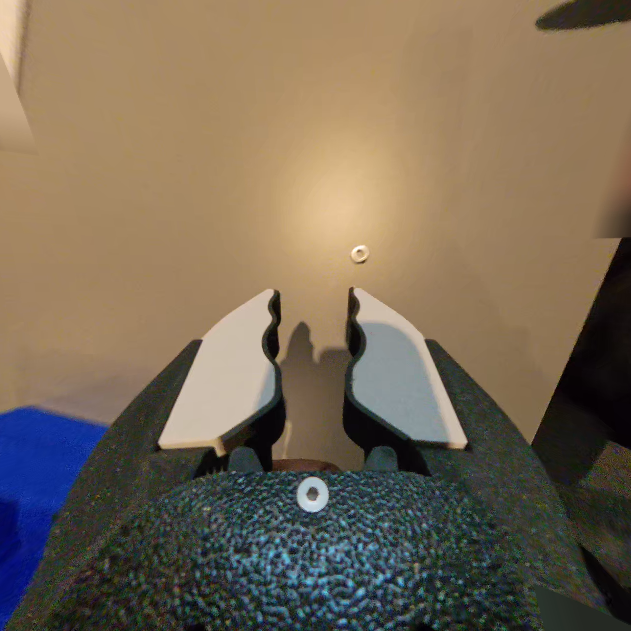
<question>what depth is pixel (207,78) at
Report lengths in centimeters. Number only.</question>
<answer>23.3</answer>
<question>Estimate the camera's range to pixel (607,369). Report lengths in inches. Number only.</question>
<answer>10.4</answer>
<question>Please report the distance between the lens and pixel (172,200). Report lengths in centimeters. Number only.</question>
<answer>24.9</answer>
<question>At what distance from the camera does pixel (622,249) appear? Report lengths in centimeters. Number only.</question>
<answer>24.3</answer>
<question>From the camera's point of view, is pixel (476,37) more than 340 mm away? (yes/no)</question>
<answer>No.</answer>
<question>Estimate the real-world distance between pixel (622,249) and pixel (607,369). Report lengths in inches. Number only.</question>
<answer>4.6</answer>
